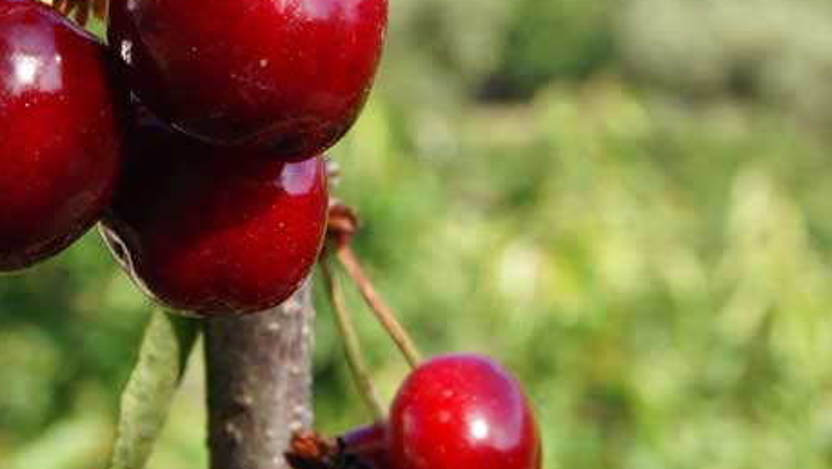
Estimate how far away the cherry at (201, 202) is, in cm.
28.5
